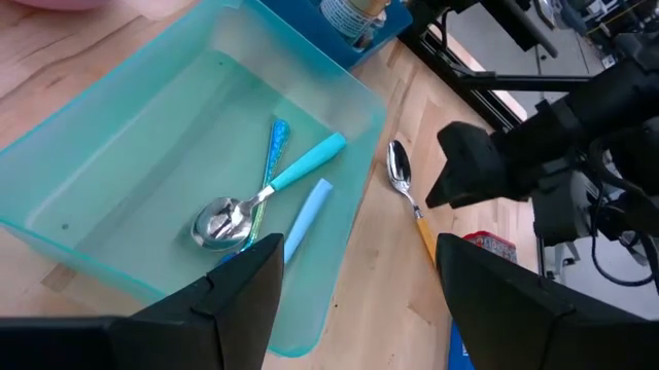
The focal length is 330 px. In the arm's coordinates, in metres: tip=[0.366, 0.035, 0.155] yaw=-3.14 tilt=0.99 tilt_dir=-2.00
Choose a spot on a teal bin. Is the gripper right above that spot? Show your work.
Teal bin: pixel (123, 144)
Spot straight below the gripper: (217, 314)
Offset right in the image ≈ -0.090 m
Offset up in the image ≈ 0.113 m
Image right, in the arm's axes = (cos(yaw), sin(yaw)) = (cos(-3.14), sin(-3.14)) = (-1.000, -0.002)
Image up, in the arm's axes = (-sin(yaw), cos(yaw)) = (0.002, -1.000)
Move = offset right · image right + offset up · image up = -0.090 · (-1.000, -0.002) + 0.113 · (0.002, -1.000) = (0.090, -0.113) m
Goal = tip + move = (0.366, 0.035) + (0.090, -0.113) = (0.456, -0.078) m
Distance to move = √(0.090² + (-0.113)²) = 0.144 m
Lined up (within 0.02 m)? 0.144 ≥ 0.02, so no
